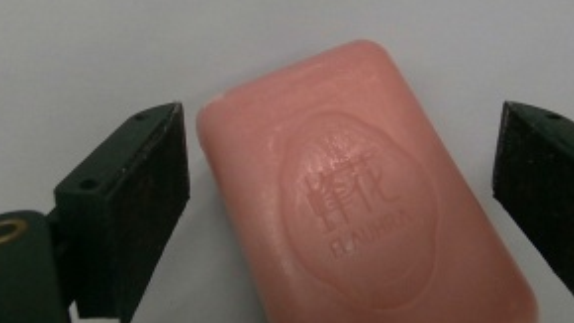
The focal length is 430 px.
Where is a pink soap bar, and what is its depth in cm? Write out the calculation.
Position in the image: (377, 254)
Edges: (249, 263), (463, 181)
Apparent span = sqrt((463 - 249)**2 + (263 - 181)**2) = 229 px
Actual span ~ 4.9 cm
Depth = focal length * actual span / apparent span = 430 * 4.9 / 229 = 9.2 cm
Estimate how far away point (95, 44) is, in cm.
14.0
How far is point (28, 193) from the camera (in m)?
0.121
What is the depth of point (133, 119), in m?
0.088
